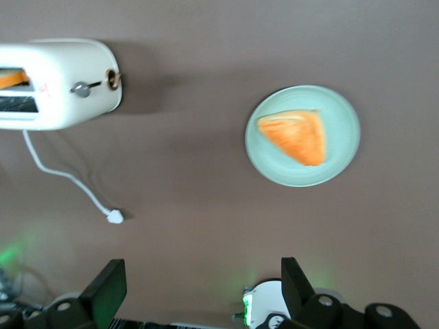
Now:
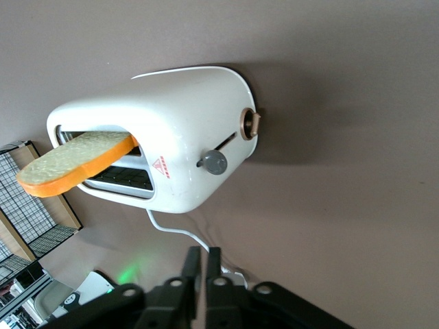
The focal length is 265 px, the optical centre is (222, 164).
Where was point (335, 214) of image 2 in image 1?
[176, 148]
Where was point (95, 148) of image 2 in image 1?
out of view
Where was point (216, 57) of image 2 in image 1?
[91, 35]
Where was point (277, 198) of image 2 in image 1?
[139, 141]
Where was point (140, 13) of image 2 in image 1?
out of view
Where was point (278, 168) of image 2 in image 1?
[138, 117]
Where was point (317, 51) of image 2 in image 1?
[154, 37]
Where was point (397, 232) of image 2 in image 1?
[210, 155]
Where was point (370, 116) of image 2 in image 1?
[185, 79]
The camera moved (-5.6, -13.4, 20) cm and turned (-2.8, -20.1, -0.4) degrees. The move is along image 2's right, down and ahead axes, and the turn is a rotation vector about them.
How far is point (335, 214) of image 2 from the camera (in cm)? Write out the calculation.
Same point in image 1: (176, 148)
Lens distortion: small
Without the rotation = (176, 148) rotated by (2.8, 20.1, 0.4) degrees = (270, 135)
Shift in y = 135 - 214 = -79 px
Pixels from centre = 135 - 164 = -29 px
Depth = (focal length · move down - pixels from centre · move ahead) / shift = (265 · (-13.4) - (-29) · 20) / (-79) = (-3551 - (-580)) / (-79) = -2971 / (-79) = 37.6 cm
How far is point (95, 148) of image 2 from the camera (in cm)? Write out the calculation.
Same point in image 1: out of view, so can't triangulate
Depth ≈ 26.9 cm
